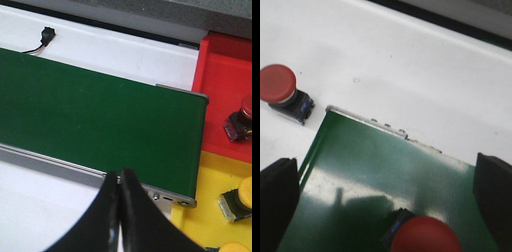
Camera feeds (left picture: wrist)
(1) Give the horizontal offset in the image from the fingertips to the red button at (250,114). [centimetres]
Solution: 17.2 centimetres to the right
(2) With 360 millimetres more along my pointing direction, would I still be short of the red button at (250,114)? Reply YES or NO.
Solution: NO
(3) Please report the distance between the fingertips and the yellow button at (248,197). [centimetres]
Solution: 22.8 centimetres
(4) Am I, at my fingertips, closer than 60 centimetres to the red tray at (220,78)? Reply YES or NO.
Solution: YES
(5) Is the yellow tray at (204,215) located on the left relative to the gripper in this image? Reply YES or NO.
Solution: NO
